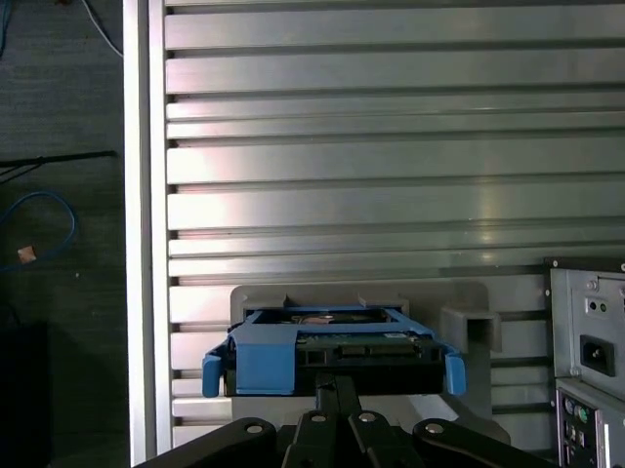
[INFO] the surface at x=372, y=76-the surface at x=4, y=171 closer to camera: the surface at x=372, y=76
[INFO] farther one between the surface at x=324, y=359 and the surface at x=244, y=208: the surface at x=244, y=208
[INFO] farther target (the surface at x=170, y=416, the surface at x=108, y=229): the surface at x=108, y=229
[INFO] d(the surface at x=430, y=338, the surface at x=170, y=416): 24.6 cm
